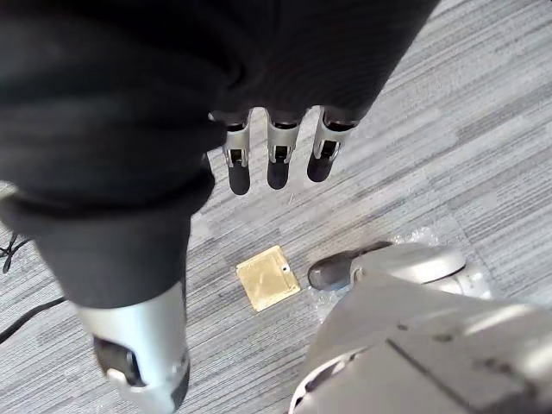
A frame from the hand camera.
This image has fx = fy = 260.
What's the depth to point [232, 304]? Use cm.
~60.1 centimetres

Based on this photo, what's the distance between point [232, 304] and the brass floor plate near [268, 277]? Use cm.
~10.5 centimetres

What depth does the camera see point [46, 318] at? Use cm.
~68.4 centimetres

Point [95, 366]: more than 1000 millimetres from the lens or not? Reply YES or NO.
NO

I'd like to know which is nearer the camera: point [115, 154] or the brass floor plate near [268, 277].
point [115, 154]

